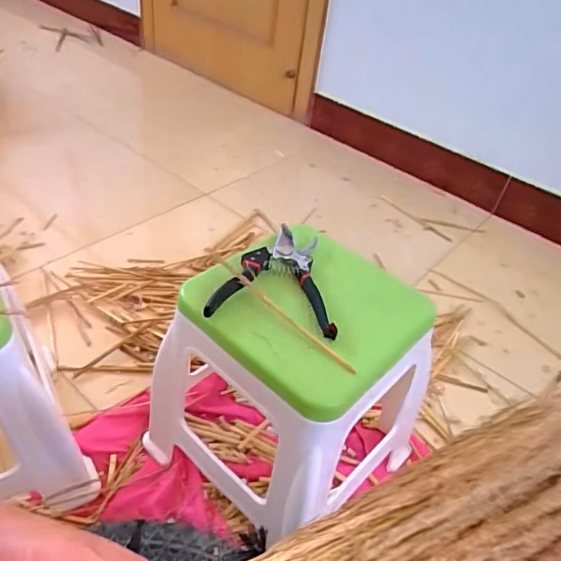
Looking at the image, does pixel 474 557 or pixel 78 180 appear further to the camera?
pixel 78 180

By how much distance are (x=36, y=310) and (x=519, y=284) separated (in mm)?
1081

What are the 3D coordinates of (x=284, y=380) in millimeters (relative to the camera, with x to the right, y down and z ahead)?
(4, 102, 501)

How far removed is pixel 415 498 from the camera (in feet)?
0.69

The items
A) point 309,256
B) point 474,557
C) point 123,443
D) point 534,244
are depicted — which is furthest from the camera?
point 534,244

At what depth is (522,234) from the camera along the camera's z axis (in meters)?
1.35

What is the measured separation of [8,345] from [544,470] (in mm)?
506

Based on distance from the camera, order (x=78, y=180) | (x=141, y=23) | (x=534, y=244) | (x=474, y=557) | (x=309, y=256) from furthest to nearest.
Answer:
(x=141, y=23) > (x=78, y=180) > (x=534, y=244) > (x=309, y=256) > (x=474, y=557)

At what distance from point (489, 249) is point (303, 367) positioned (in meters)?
0.95

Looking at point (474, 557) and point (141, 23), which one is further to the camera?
point (141, 23)

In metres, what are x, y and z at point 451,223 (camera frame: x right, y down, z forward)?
(0.470, -0.155, 1.354)

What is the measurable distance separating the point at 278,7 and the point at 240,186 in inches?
26.64

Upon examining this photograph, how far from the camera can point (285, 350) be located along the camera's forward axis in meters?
0.52

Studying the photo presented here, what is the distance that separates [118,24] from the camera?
2.23m

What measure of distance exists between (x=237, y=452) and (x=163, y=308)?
0.34 metres

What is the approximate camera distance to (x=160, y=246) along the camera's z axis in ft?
3.88

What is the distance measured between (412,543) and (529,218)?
1.40m

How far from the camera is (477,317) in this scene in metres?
1.08

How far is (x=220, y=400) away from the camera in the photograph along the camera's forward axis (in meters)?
0.83

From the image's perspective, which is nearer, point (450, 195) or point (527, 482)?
point (527, 482)

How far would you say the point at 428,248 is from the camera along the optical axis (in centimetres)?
125.5

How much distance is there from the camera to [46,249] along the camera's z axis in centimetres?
111.2

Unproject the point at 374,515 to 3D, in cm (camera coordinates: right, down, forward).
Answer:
(4.0, 9.9, 20.8)
